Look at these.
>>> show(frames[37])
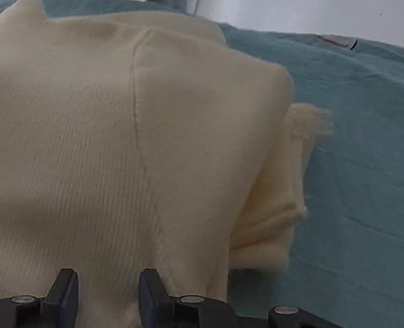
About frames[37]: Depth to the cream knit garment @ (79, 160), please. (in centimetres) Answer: 17.7 centimetres.
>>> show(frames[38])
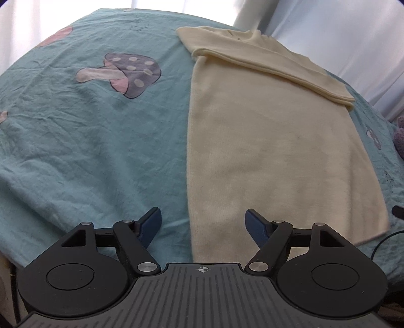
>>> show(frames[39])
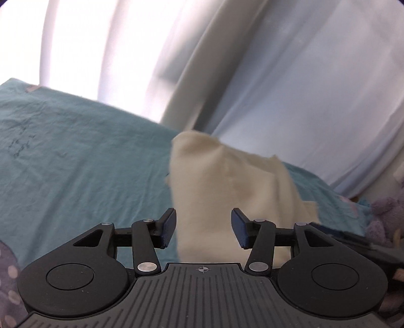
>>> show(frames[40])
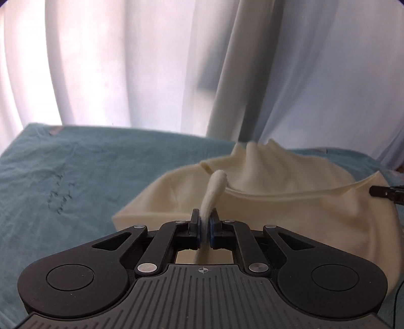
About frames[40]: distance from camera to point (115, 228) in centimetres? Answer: 20.4 centimetres.
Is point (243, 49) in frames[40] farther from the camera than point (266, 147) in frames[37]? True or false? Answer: True.
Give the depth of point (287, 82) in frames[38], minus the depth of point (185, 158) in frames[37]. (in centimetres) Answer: 14.6 centimetres.
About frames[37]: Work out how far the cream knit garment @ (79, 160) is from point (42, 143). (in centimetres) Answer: 2.1 centimetres.
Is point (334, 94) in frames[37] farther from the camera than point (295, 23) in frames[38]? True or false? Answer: False.
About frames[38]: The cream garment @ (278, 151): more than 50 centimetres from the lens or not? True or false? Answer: False.
